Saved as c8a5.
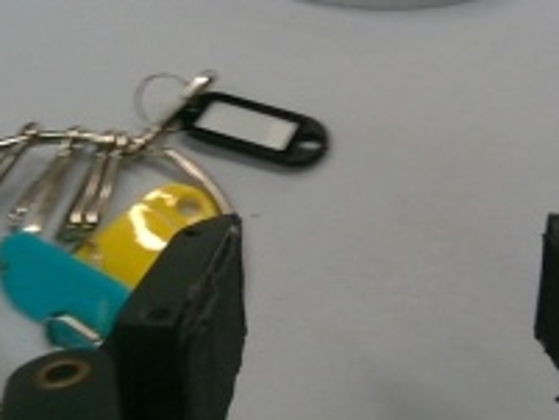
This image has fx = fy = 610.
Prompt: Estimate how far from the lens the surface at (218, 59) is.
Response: 21.2 cm

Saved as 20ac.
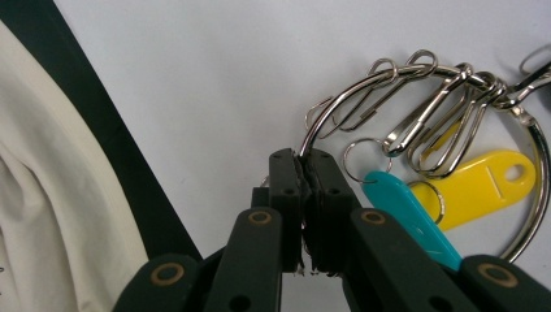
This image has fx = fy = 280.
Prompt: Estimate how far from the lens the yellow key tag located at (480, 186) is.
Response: 10.0 cm

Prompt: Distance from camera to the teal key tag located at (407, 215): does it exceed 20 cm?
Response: no

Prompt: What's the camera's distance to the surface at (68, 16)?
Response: 13.8 cm

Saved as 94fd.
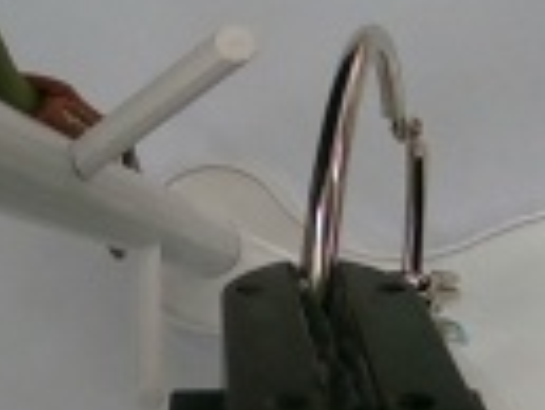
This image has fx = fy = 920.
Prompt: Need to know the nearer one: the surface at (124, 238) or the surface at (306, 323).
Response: the surface at (306, 323)

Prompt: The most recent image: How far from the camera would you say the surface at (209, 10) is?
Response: 33.6 cm

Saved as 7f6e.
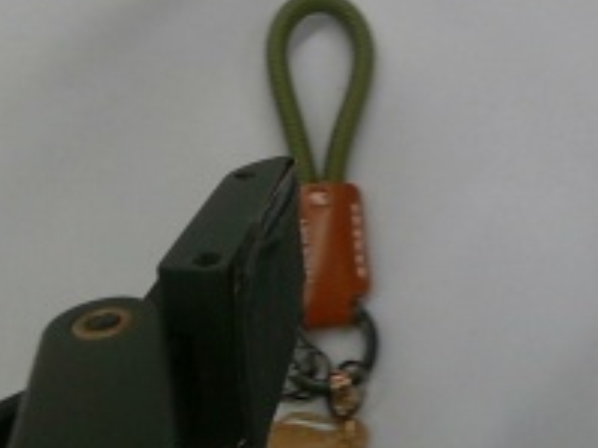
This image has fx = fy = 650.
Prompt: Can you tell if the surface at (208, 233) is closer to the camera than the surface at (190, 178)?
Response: yes

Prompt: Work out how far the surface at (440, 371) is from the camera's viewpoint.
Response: 18.3 cm

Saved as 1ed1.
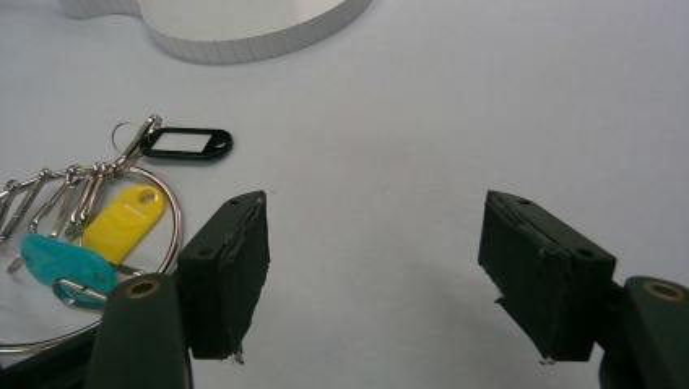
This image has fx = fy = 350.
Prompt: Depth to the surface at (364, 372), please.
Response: 11.1 cm

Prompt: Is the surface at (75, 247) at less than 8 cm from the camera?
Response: no

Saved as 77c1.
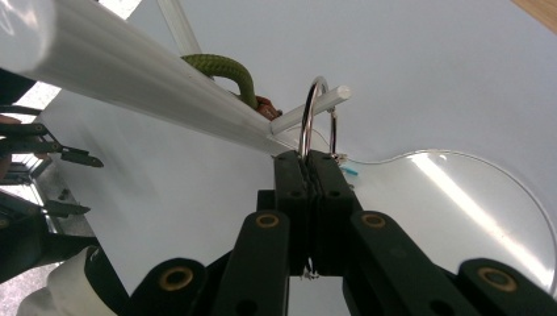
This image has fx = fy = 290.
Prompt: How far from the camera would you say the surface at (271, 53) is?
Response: 31.4 cm

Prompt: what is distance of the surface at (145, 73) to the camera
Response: 6.8 cm

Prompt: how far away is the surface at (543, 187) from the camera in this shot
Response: 23.2 cm

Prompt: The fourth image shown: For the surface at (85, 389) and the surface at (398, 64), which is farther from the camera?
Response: the surface at (398, 64)

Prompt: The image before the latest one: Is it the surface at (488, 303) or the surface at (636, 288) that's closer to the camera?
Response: the surface at (636, 288)

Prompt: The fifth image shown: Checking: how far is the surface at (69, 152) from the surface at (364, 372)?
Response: 18.9 cm

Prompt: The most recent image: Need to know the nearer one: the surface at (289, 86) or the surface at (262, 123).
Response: the surface at (262, 123)

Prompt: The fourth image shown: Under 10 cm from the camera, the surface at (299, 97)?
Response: no

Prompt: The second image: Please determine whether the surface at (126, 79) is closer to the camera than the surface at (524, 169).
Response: no

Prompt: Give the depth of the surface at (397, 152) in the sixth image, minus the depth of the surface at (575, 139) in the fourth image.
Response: 6.9 cm

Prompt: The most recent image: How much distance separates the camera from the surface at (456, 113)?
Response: 25.5 cm

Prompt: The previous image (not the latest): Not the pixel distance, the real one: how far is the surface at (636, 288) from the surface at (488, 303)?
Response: 6.0 cm

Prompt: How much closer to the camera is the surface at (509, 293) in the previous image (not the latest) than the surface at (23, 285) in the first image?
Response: 7.4 cm

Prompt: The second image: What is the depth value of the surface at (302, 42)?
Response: 11.2 cm

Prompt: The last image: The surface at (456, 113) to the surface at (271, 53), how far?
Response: 19.3 cm

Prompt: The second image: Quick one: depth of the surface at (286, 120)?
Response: 11.9 cm

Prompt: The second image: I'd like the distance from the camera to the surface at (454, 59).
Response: 10.0 cm

